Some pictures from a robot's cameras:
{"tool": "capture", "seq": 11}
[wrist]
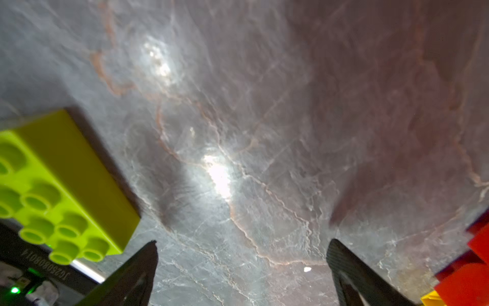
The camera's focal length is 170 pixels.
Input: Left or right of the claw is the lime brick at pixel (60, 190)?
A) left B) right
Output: A
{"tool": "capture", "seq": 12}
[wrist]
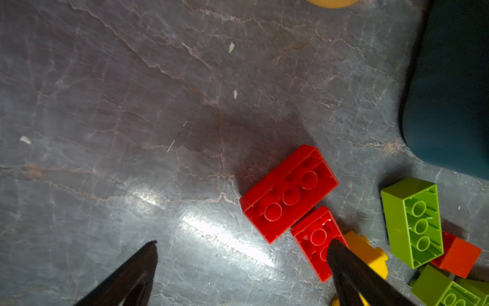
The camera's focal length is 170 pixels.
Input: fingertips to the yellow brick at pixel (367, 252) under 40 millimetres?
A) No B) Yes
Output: A
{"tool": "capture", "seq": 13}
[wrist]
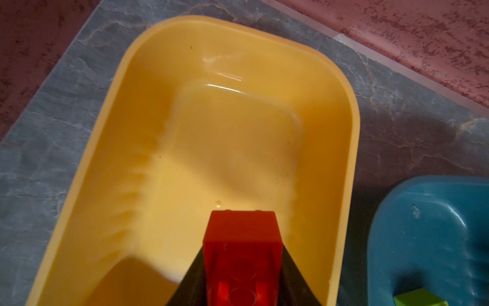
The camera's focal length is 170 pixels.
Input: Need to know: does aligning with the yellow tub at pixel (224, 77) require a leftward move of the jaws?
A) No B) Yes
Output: B
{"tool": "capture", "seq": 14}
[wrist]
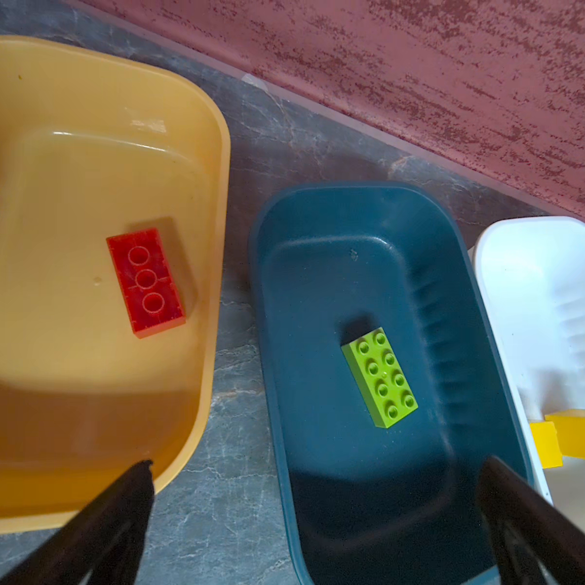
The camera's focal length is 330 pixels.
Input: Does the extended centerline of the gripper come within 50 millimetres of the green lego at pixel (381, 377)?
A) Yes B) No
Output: B
